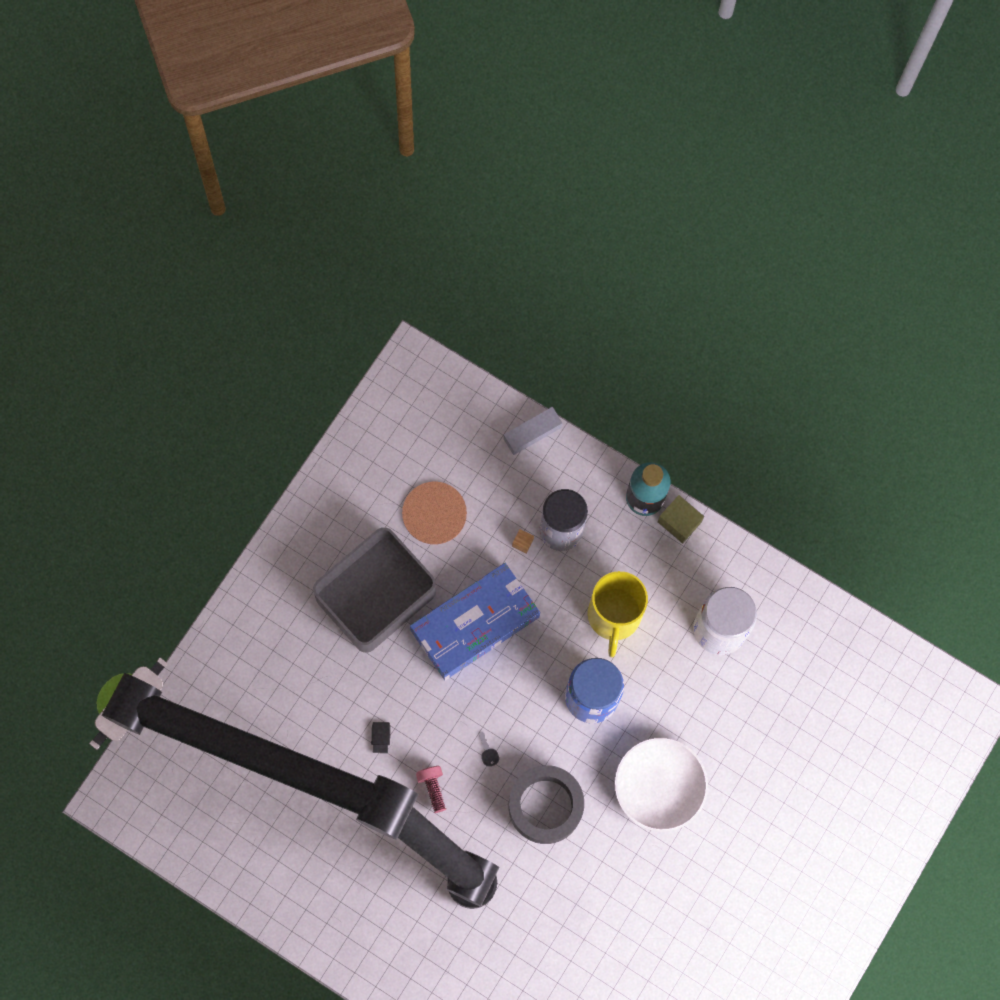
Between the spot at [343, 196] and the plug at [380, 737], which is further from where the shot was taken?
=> The spot at [343, 196]
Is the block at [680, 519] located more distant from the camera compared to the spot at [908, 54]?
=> Nope
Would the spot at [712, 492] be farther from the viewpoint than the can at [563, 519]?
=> Yep
